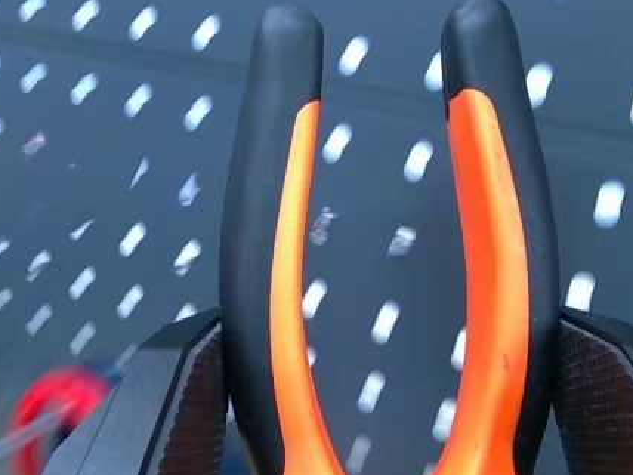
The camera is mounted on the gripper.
The z-distance from the camera to the spot at 135,34 is 185 mm.
In this image, the depth of the spot at 621,142 is roughly 141 mm.
The distance from the camera to the spot at 228,40 comes out to 175 mm.
The pliers at 487,278 are at a depth of 87 mm.
